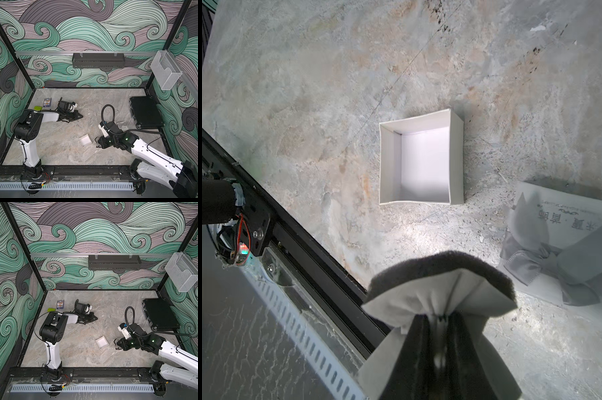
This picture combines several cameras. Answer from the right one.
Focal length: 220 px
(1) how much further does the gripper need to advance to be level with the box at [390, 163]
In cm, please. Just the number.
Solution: 15.8
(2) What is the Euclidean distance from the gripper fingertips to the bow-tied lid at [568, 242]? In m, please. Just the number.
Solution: 0.106
